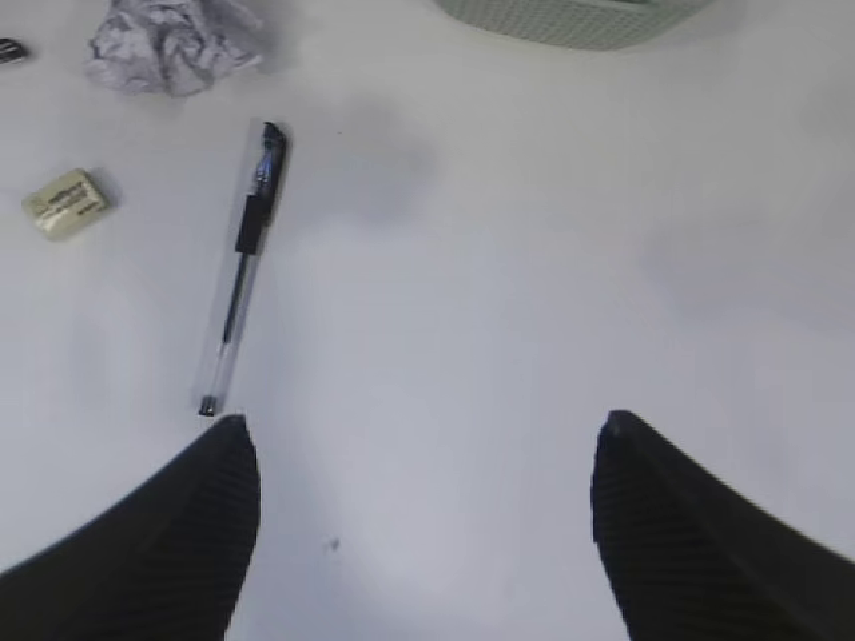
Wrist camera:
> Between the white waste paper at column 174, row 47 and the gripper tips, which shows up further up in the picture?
The white waste paper at column 174, row 47
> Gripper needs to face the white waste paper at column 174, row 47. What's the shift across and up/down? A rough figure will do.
Left: 4 inches, up: 2 inches
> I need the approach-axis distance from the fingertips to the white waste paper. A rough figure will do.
Approximately 9 inches
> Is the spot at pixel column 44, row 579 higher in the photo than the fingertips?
No
